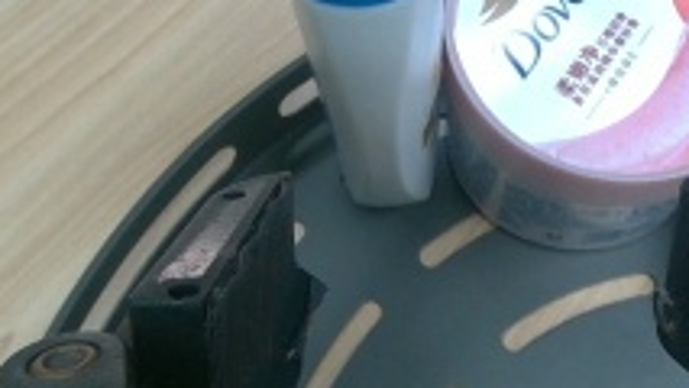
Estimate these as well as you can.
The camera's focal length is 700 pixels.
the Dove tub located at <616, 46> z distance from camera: 18 cm
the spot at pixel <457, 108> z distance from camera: 20 cm
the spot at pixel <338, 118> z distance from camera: 17 cm
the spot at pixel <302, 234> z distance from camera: 25 cm
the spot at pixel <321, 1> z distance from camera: 13 cm
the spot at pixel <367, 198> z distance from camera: 24 cm
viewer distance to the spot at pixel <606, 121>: 18 cm
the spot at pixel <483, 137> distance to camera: 19 cm
